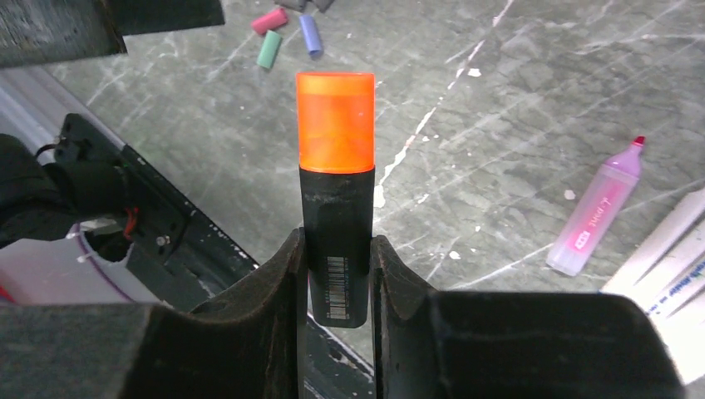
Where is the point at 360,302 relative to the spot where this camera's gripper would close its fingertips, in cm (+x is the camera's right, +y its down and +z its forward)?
(0.6, 2.5, 0.1)

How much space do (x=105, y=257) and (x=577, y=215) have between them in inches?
19.57

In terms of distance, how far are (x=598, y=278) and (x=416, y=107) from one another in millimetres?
184

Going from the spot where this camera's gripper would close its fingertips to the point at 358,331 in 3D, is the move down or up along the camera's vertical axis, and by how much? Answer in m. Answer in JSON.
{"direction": "down", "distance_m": 0.105}

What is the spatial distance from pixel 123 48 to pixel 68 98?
443 millimetres

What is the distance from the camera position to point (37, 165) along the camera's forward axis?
303mm

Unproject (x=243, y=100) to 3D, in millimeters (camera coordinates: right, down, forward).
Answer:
(-109, -91, 338)

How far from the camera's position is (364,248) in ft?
0.457

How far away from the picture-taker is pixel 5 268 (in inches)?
20.01

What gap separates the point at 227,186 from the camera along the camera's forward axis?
0.360 m

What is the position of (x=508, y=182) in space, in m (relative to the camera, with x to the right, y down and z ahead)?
(0.112, -0.012, 0.271)

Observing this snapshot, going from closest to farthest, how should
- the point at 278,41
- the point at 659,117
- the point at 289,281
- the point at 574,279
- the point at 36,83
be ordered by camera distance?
the point at 289,281, the point at 659,117, the point at 574,279, the point at 278,41, the point at 36,83

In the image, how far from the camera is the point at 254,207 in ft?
1.156

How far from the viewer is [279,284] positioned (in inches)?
3.50

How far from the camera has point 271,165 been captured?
33.9 cm

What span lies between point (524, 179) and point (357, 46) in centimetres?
16.7

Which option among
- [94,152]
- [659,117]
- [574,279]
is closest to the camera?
[659,117]

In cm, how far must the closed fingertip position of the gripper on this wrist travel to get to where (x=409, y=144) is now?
16.2

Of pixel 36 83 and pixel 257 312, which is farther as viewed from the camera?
pixel 36 83

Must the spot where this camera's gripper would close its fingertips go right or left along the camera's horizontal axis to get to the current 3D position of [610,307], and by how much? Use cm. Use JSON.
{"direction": "right", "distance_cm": 3.0}

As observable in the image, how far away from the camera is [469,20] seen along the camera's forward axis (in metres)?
0.263

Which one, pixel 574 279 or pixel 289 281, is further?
pixel 574 279

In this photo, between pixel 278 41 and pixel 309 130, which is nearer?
pixel 309 130

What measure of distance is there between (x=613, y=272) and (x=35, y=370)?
0.310m

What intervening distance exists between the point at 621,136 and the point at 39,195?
442 millimetres

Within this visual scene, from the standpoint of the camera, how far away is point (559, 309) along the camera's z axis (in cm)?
3.4

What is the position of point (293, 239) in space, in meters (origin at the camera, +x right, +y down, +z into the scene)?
(-0.024, 0.015, 0.131)
